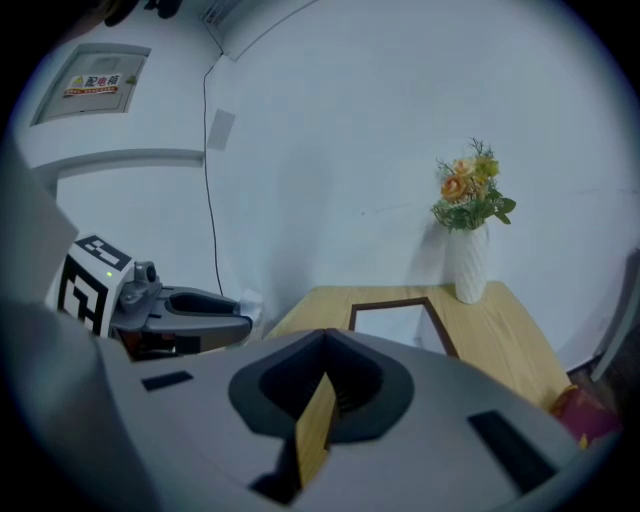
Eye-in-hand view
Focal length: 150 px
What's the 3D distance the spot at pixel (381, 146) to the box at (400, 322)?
40.9 cm
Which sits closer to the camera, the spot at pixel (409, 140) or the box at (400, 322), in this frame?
The box at (400, 322)
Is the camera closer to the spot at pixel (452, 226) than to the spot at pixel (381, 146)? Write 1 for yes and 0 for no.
1
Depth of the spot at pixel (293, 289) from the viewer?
61.9 cm
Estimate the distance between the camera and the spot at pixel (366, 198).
39.0 cm
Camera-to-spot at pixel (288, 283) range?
62.2 cm
